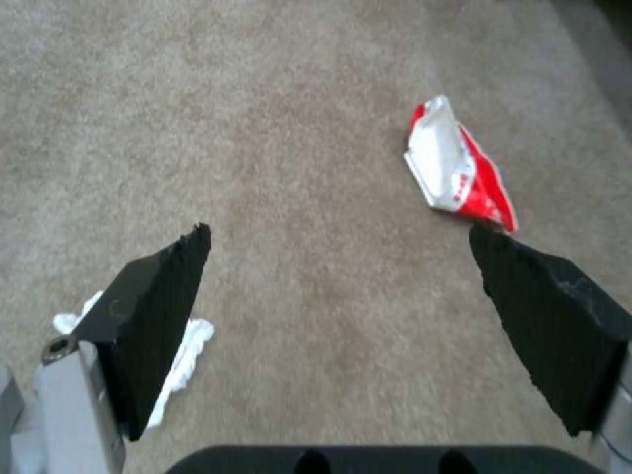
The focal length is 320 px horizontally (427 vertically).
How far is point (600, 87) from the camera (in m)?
0.579
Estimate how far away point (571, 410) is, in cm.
7.9
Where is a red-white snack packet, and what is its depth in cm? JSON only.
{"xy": [457, 168], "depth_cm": 36.1}
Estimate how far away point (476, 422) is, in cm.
29.3
